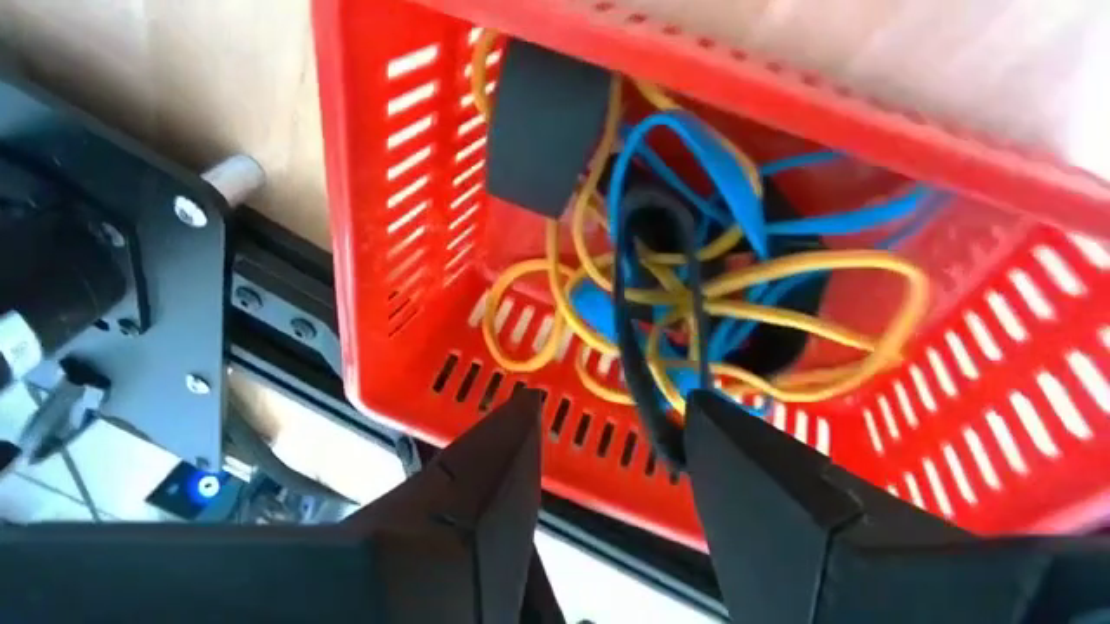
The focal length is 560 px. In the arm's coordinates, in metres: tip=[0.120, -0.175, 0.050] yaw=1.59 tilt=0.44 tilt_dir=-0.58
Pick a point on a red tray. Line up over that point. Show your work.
Red tray: at (417, 297)
Going straight down, the gripper lands at: (638, 311)
Offset right in the image ≈ -0.058 m
Offset up in the image ≈ -0.007 m (measured in the arm's xy plane; from this camera angle, the point appears above the landing spot)
Image right, in the arm's axes = (cos(yaw), sin(yaw)) = (cos(1.59), sin(1.59)) = (-0.019, 1.000)
Image up, in the arm's axes = (-sin(yaw), cos(yaw)) = (-1.000, -0.019)
Move = offset right × image right + offset up × image up = -0.058 × (-0.019, 1.000) + (-0.007) × (-1.000, -0.019) = (0.008, -0.058) m
New position = tip + move = (0.120, -0.175) + (0.008, -0.058) = (0.128, -0.233) m
Length of the move = √(0.008² + (-0.058)²) = 0.059 m
Already lined up (within 0.02 m)? 0.059 ≥ 0.02, so no
